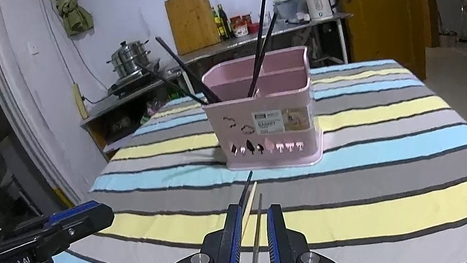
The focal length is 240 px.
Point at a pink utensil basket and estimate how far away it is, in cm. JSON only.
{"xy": [268, 130], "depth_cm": 31.2}
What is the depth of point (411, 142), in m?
0.282
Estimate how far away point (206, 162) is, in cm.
40.0
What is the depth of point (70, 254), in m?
0.305
